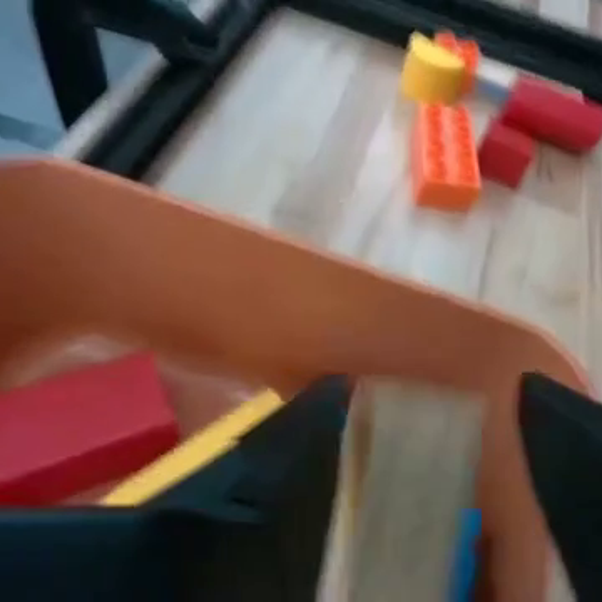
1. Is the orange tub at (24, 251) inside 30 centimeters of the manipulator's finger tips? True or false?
True.
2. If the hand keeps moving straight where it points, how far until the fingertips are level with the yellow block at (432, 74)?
Around 10.1 inches.
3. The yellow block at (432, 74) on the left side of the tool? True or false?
False.
